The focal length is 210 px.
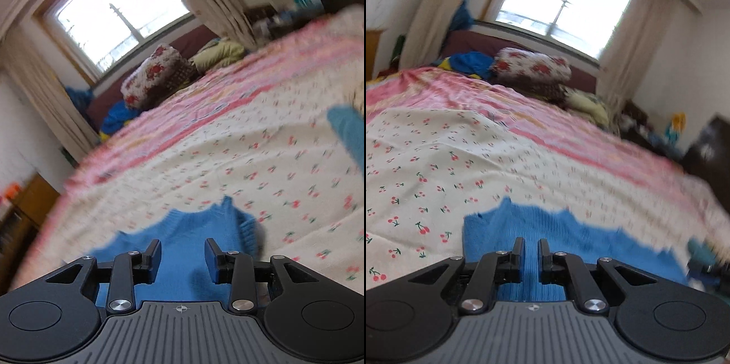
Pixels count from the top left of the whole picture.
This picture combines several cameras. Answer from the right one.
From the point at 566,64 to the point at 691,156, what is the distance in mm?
1254

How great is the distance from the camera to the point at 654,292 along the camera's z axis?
0.061 m

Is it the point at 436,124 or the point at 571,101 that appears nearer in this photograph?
the point at 436,124

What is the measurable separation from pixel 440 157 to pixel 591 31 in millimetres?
2467

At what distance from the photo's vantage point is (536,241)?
0.248 m

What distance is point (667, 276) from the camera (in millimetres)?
286

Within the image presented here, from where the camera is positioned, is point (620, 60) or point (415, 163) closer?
point (415, 163)

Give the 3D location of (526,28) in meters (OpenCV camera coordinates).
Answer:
(-0.201, -1.745, 1.891)

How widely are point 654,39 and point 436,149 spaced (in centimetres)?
258.3

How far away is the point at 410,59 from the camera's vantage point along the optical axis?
1428 millimetres

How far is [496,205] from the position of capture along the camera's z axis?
0.937 ft

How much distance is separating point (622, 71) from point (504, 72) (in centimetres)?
124.1

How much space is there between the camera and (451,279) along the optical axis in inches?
2.75

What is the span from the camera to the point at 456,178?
0.297m

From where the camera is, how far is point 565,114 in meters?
1.088

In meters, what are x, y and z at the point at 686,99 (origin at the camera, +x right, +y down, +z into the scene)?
(1.413, -0.855, 1.660)

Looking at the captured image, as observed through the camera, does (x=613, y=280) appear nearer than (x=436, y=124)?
Yes

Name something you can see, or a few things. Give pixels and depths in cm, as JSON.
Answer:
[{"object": "cherry-print bedsheet", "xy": [405, 167], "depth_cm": 24.9}]
